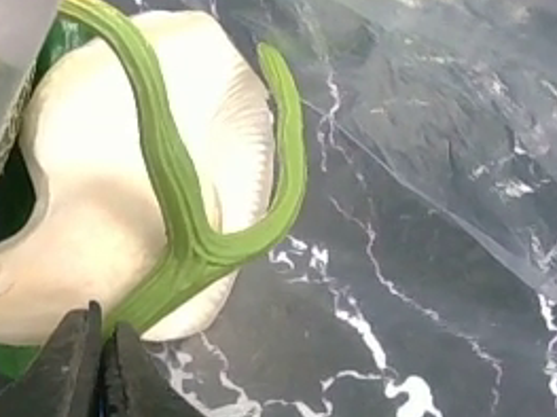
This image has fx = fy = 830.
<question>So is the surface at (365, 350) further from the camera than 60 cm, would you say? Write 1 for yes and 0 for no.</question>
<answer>0</answer>
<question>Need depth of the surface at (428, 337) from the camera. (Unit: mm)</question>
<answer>Its depth is about 293 mm.</answer>
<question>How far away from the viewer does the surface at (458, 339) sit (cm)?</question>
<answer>Somewhere near 30 cm.</answer>
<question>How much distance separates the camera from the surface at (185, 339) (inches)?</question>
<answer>Depth: 10 in.</answer>
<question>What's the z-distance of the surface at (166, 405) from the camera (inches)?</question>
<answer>Around 4 in.</answer>
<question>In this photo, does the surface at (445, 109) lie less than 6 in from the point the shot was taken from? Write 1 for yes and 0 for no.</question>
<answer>0</answer>
